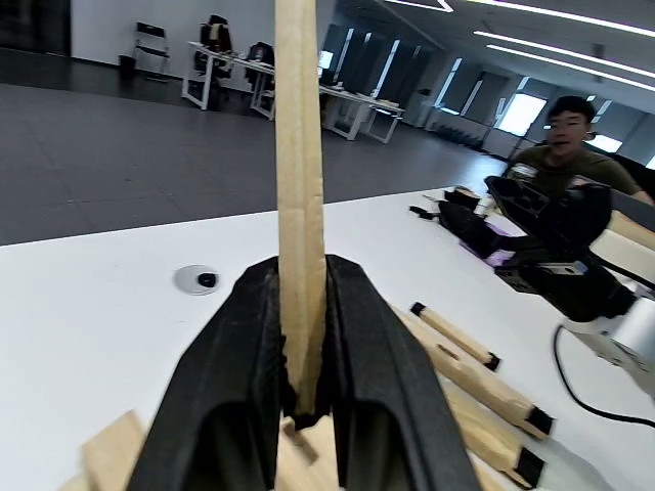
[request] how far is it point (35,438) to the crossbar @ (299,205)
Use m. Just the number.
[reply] 0.276
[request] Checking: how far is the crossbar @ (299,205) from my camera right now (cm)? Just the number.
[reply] 7.5
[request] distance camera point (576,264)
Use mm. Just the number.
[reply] 275
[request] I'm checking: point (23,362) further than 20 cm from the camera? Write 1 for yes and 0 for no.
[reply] 1
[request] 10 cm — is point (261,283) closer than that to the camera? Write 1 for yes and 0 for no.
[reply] 1
